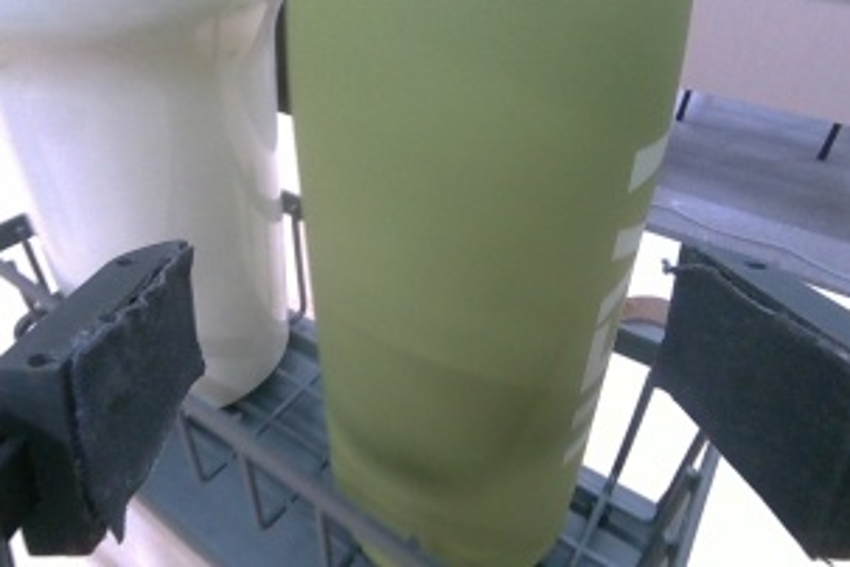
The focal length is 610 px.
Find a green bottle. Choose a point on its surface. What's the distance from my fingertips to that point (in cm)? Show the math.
Where the fingertips would meet: at (419, 277), depth ≈ 11.2 cm
Green bottle: at (489, 9), depth ≈ 8.6 cm
Forward = object depth − fingertip depth = 8.6 − 11.2 = -2.6 cm
Right of the fingertips ≈ 0.8 cm
Down from the fingertips ≈ -4.0 cm
Straight-line distance = √(forward² + right² + down²) = √((-2.6)² + 0.8² + (-4.0)²) = 4.8 cm
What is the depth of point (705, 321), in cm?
8.6
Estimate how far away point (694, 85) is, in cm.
138.2
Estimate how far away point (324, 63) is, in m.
0.104
